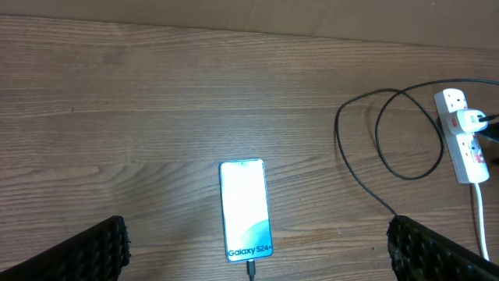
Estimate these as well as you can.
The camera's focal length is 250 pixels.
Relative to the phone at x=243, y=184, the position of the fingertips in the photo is lower.
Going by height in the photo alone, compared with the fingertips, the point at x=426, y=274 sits lower.
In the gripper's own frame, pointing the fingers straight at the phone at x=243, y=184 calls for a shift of 1.1 centimetres to the left and 17.8 centimetres down.
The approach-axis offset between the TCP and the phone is 27.6 centimetres.
